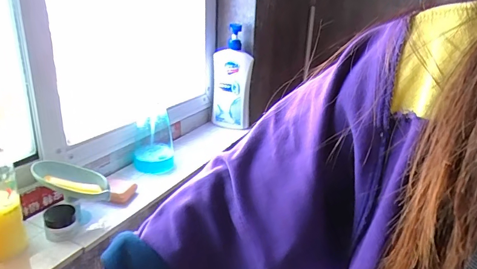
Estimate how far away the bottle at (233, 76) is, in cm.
96.0
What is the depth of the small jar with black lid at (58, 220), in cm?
53.0
